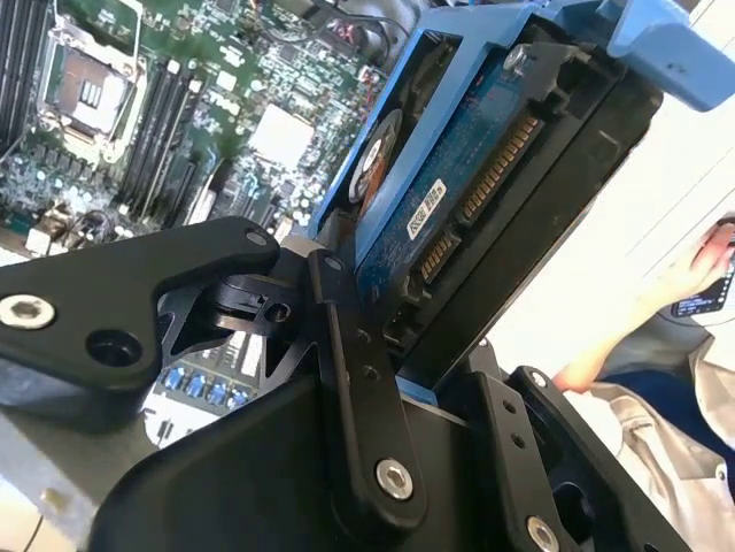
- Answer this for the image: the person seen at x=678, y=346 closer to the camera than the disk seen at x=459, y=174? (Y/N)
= N
